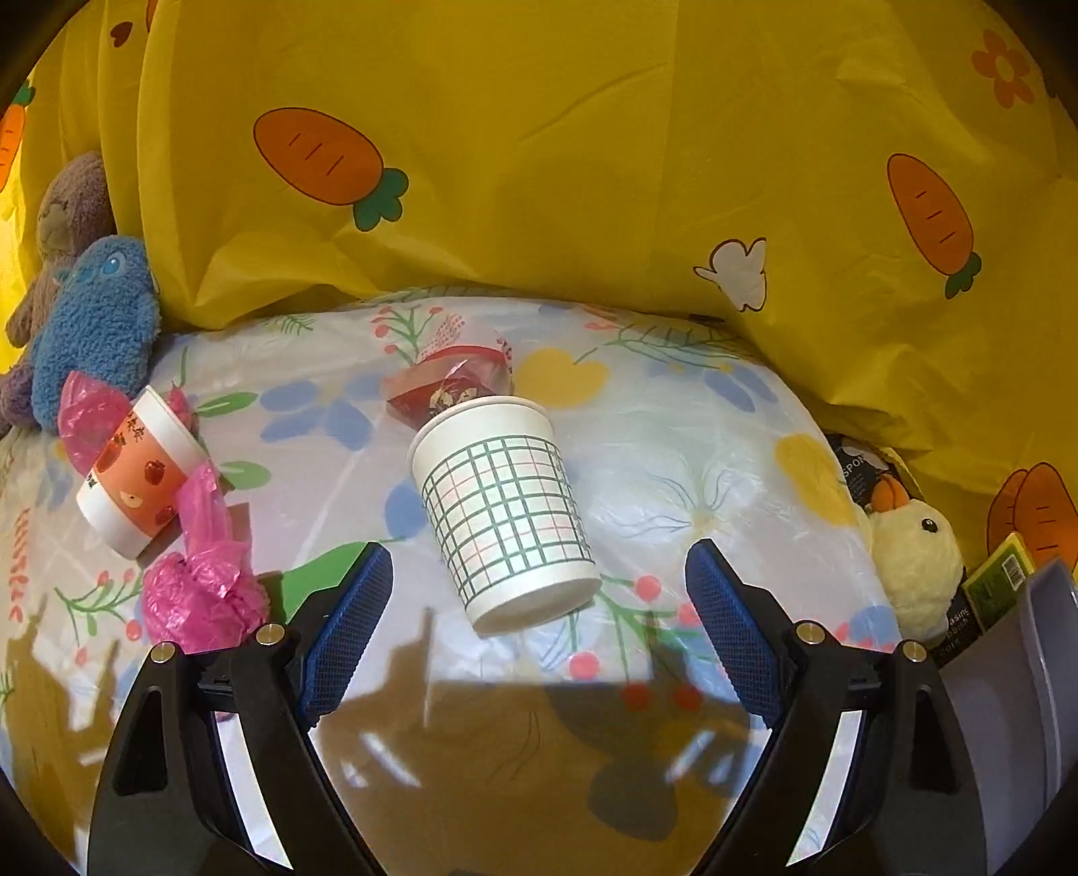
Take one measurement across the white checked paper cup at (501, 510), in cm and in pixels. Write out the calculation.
Actual span ≈ 5.4 cm
Endpoints: (435, 533), (571, 488)
Span in the image = √((571 - 435)² + (533 - 488)²) = 143 px
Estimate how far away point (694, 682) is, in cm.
14.2
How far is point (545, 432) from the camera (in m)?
0.164
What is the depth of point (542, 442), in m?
0.160
